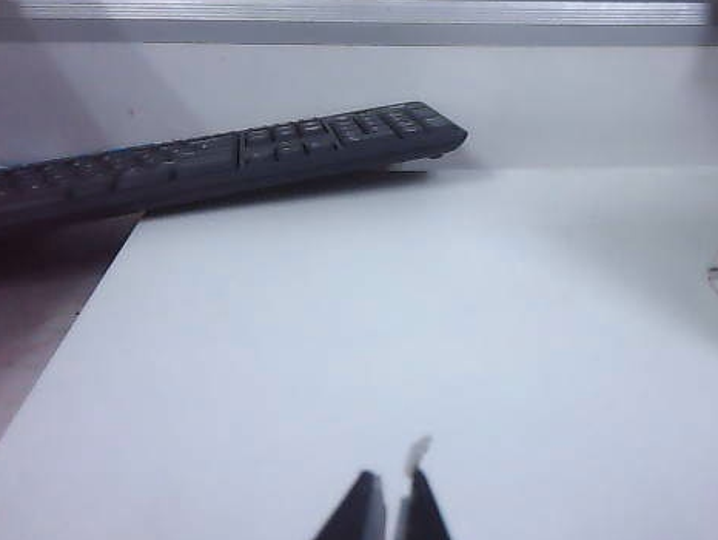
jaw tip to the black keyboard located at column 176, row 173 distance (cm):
39.7
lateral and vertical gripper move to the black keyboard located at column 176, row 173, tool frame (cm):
17.7 left / 11.4 down
